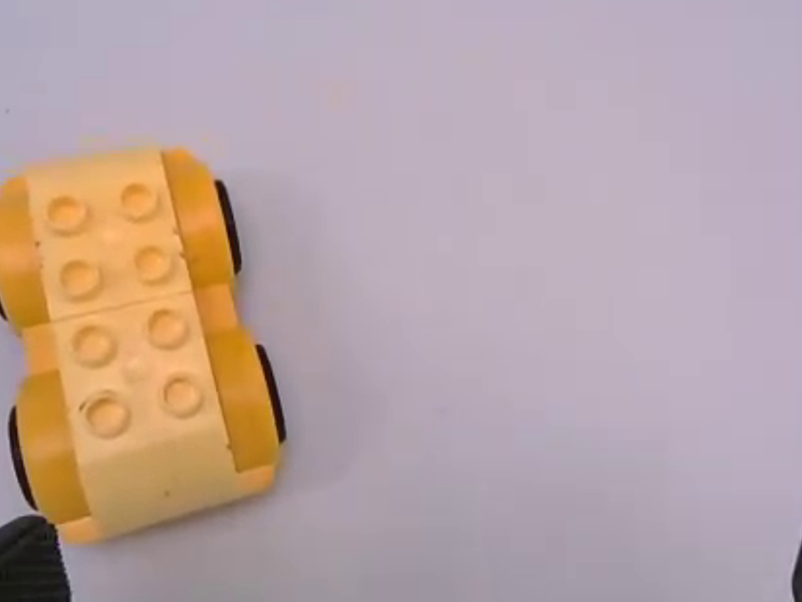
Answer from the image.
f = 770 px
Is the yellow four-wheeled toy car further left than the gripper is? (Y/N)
Y

